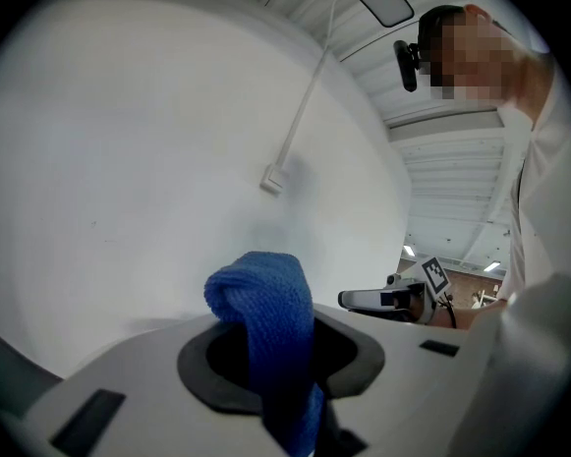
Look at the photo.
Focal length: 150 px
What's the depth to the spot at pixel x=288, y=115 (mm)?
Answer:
570
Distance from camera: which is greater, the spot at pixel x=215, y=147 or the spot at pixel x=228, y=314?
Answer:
spot at pixel x=215, y=147
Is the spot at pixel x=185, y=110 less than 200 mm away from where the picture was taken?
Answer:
No
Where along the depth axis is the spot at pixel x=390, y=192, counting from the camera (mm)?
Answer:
1248
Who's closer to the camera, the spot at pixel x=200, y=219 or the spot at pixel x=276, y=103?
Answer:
spot at pixel x=200, y=219
